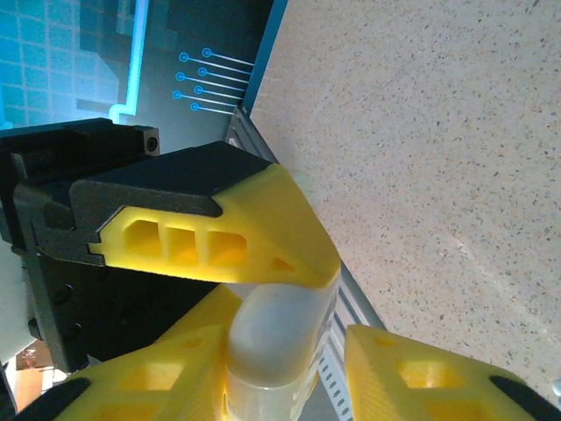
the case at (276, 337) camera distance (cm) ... 8
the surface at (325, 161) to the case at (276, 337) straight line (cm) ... 39
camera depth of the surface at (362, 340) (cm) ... 8
